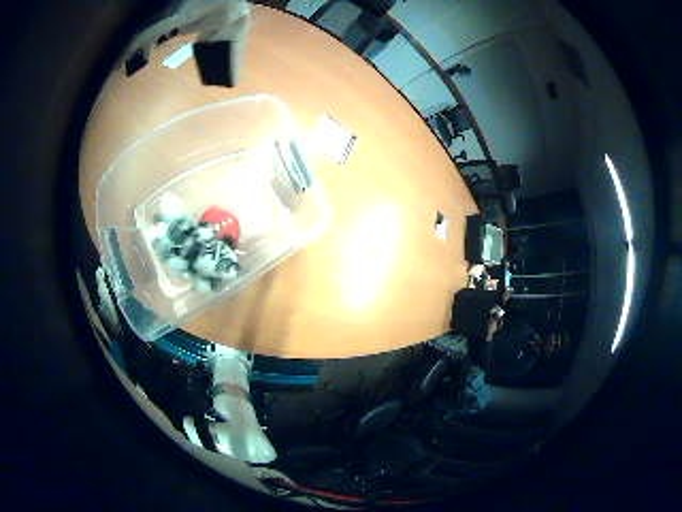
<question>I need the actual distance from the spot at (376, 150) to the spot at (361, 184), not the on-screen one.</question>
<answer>7.8 inches</answer>
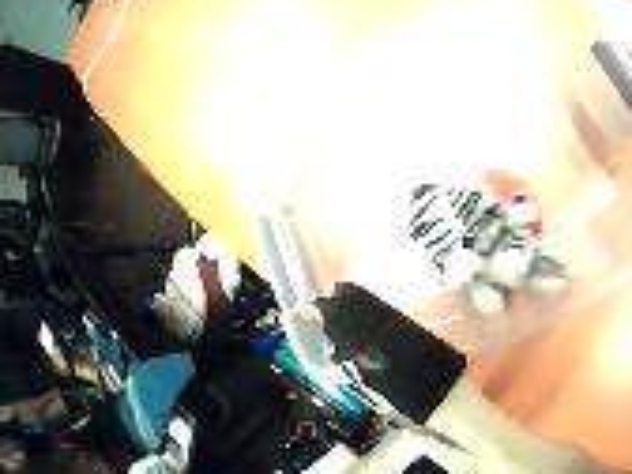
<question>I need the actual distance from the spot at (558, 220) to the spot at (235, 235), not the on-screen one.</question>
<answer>21.9 inches</answer>
